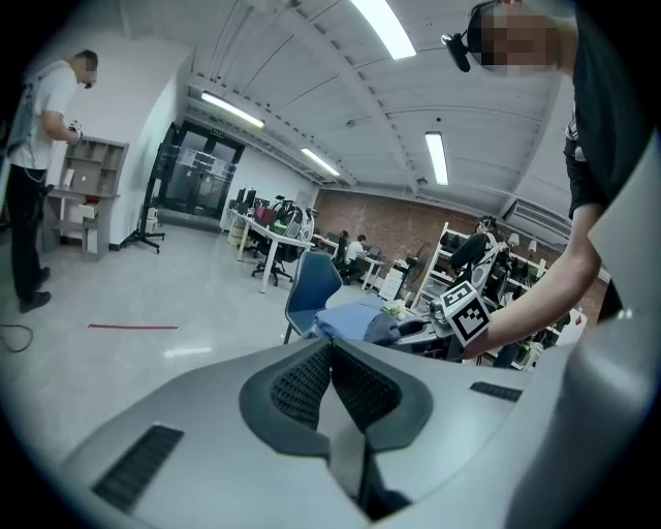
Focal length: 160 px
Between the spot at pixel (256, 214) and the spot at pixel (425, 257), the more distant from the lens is the spot at pixel (425, 257).
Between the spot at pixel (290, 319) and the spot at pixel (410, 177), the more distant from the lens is the spot at pixel (410, 177).
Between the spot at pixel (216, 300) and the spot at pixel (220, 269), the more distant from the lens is the spot at pixel (220, 269).
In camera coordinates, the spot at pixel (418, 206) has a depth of 11.7 feet.
